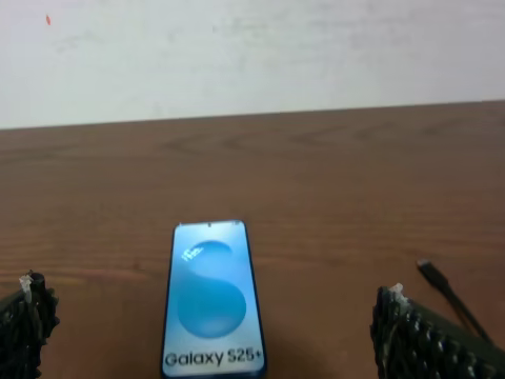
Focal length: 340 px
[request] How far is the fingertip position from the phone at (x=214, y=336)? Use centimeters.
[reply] 17
